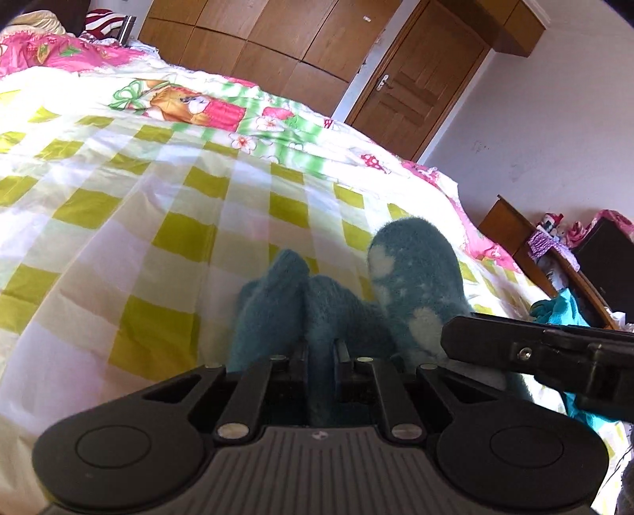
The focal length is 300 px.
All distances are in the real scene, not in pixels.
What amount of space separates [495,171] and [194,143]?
7.782ft

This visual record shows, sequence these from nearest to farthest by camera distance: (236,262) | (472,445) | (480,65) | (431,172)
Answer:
(472,445) → (236,262) → (431,172) → (480,65)

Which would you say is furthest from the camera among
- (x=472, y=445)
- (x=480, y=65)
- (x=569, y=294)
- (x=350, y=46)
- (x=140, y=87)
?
(x=480, y=65)

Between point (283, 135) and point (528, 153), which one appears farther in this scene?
point (528, 153)

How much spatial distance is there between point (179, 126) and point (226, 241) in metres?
0.275

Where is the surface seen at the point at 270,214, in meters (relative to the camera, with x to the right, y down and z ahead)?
(-0.058, -0.071, 0.336)

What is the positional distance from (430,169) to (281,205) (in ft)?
3.032

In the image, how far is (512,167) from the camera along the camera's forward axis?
1836 mm

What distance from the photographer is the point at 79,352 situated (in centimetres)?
11.6

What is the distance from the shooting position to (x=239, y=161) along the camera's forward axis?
0.395 metres

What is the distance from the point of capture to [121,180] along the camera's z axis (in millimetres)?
245

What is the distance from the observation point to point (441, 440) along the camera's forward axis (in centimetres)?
5.4

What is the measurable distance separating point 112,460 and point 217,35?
2.279 m

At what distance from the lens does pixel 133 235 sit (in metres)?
0.200

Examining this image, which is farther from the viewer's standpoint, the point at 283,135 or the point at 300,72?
the point at 300,72

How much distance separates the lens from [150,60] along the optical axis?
27.70 inches

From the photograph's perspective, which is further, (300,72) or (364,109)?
(364,109)

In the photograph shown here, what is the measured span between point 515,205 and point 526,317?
166.8 cm

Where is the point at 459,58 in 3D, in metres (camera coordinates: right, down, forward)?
(1.379, -2.155, 2.094)

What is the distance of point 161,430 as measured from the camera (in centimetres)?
5.4

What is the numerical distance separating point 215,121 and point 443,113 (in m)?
2.874

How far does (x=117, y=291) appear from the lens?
0.160 meters

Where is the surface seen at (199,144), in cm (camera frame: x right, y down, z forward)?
(-17.7, -19.4, 38.0)
